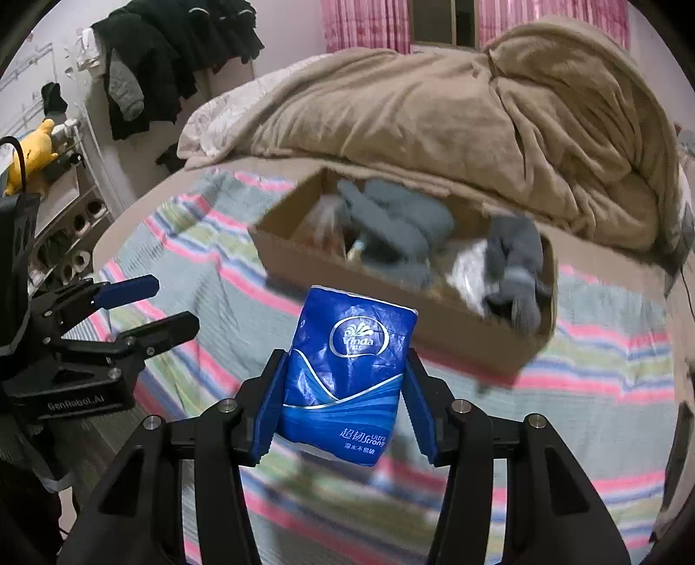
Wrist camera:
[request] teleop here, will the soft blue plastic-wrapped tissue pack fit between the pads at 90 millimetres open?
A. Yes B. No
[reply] A
